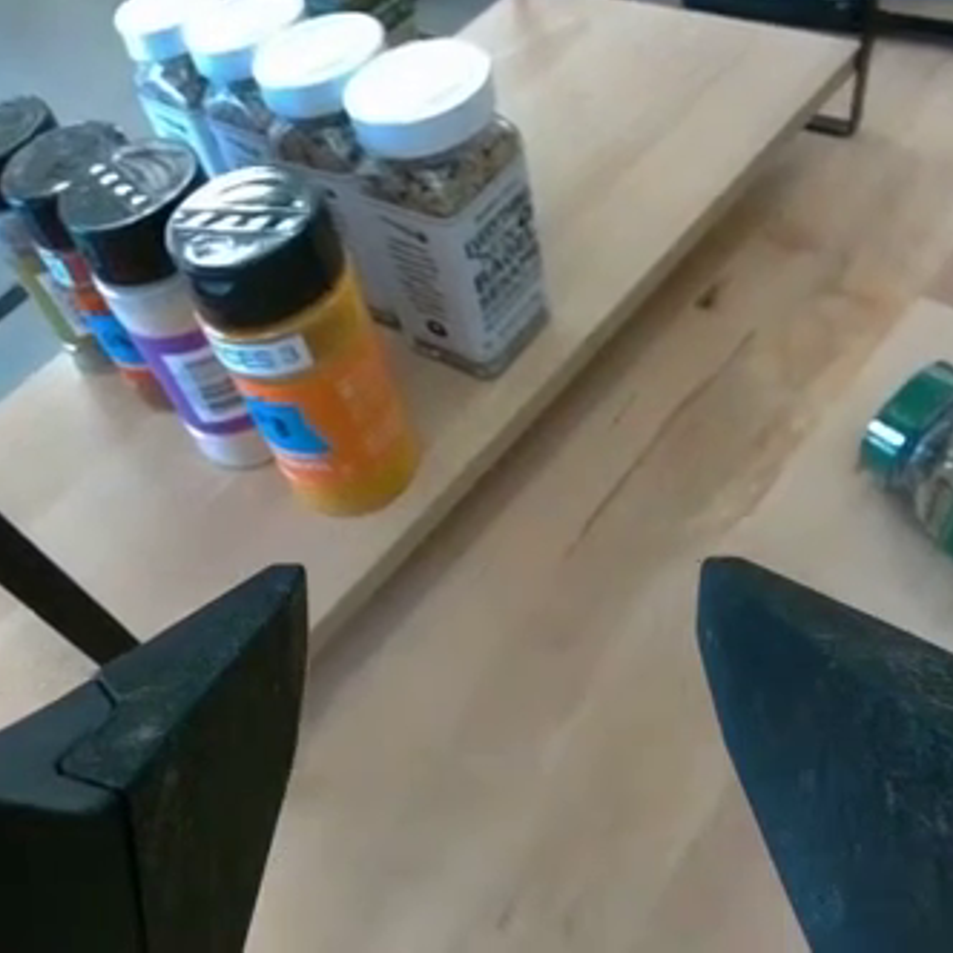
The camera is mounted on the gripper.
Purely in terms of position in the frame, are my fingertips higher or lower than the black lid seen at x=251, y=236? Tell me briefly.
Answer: The fingertips are lower in the frame.
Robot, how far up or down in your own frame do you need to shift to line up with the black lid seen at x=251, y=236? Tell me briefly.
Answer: 2.4 centimetres up in the wrist view.
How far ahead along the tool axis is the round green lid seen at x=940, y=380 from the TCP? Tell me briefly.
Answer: 19.1 centimetres forward.
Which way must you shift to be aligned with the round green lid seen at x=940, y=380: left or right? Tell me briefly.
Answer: Should be right.
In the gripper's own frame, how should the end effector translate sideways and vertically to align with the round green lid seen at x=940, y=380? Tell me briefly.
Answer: The gripper should go 16.0 centimetres right and 2.7 centimetres down.
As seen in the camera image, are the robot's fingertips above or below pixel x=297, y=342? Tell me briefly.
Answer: In the camera image, the robot's fingertips are below pixel x=297, y=342.
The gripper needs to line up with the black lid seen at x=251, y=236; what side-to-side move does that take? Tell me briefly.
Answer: I'd say 5.1 centimetres left.
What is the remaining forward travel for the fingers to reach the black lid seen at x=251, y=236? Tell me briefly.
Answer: About 14.6 centimetres.
